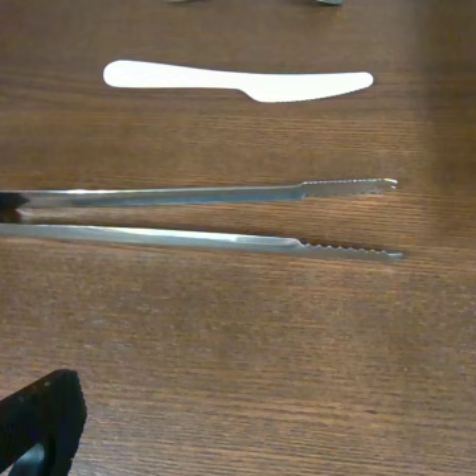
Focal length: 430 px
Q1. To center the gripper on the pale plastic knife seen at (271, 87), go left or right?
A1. left

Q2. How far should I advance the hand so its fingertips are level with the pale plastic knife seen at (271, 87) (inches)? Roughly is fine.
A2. 8

